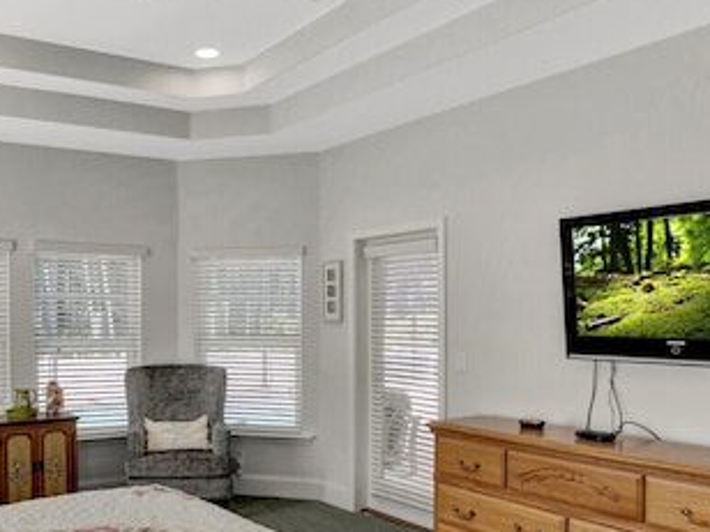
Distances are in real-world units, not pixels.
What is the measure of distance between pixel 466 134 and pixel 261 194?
5.54ft

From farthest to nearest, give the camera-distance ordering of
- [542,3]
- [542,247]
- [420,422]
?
[420,422]
[542,247]
[542,3]

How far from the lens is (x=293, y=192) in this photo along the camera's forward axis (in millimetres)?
5603

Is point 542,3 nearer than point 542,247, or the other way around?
point 542,3

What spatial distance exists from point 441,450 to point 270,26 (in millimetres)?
2489

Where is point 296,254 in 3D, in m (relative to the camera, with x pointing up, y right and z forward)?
(0.08, -0.47, 5.56)

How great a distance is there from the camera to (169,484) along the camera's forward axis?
15.0ft

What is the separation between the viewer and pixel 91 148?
5.14 m

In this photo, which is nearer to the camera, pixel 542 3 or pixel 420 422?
pixel 542 3

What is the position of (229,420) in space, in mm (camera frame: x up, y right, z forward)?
(-1211, -985, 5521)

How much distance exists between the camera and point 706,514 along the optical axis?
2.98 metres

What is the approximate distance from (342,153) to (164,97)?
1.42m

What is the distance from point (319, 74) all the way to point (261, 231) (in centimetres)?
154

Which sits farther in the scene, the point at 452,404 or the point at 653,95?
the point at 452,404

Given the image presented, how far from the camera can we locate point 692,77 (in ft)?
12.0

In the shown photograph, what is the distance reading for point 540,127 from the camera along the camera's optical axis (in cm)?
424

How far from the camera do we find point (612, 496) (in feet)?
10.6

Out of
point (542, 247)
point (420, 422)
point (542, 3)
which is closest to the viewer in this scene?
point (542, 3)

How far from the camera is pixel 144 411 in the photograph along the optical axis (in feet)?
16.5

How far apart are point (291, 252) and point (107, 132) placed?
1646 mm

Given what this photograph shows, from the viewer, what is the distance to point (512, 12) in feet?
11.7

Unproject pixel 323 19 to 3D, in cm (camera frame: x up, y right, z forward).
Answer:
(131, -19, 404)

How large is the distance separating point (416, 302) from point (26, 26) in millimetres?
2948
